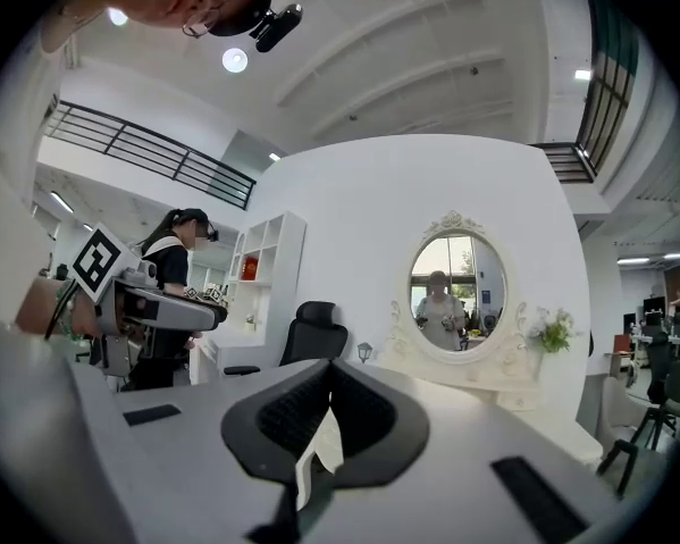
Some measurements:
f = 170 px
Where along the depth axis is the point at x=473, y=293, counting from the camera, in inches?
It's about 27 in away.

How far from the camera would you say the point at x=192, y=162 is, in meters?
It's 2.70 m away.

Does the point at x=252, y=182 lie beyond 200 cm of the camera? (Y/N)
Y

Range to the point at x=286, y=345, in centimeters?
Maybe 116 cm.

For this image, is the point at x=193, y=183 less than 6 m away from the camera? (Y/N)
Y

